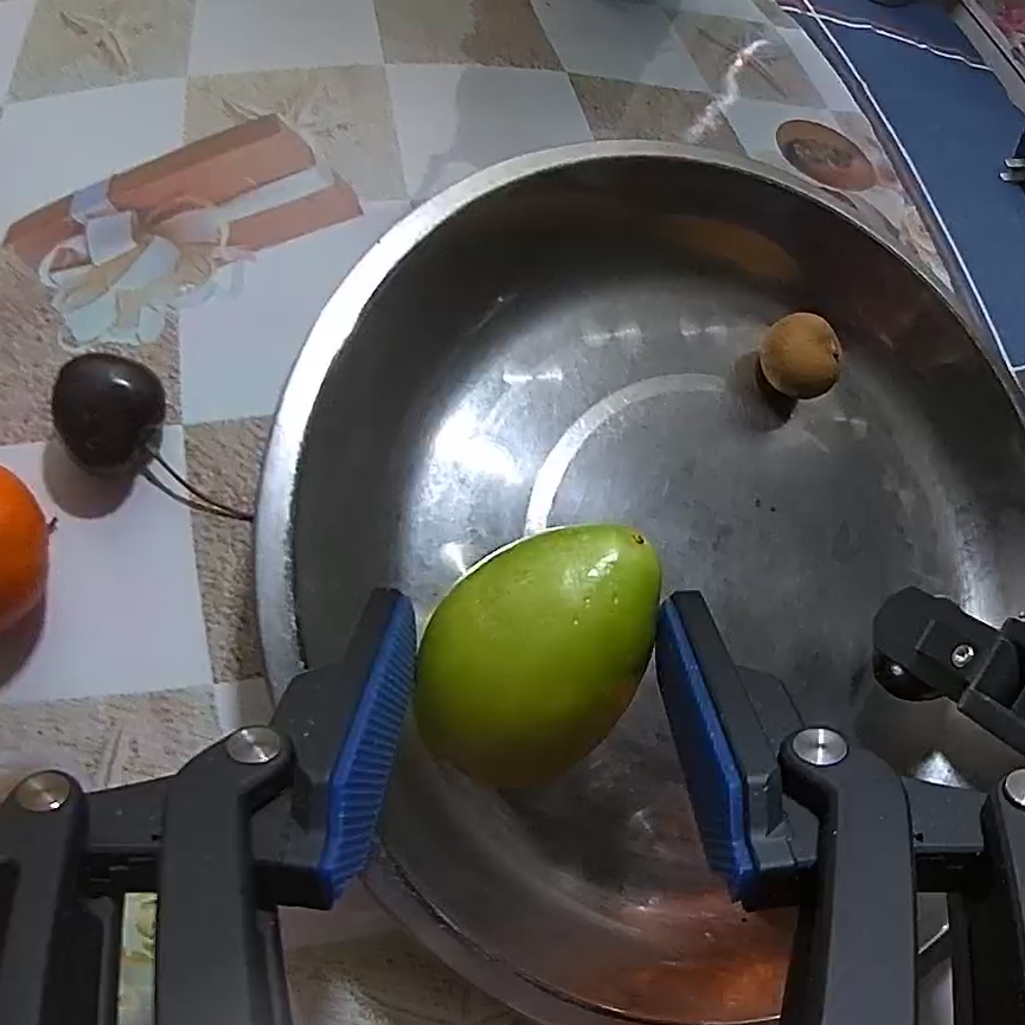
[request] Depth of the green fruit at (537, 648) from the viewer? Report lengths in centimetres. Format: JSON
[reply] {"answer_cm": 10.4}
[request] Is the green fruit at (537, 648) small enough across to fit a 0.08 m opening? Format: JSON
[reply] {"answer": true}
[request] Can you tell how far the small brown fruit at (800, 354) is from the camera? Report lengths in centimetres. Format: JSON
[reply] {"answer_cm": 19.5}
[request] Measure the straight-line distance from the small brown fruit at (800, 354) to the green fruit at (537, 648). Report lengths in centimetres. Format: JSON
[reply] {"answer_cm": 12.8}
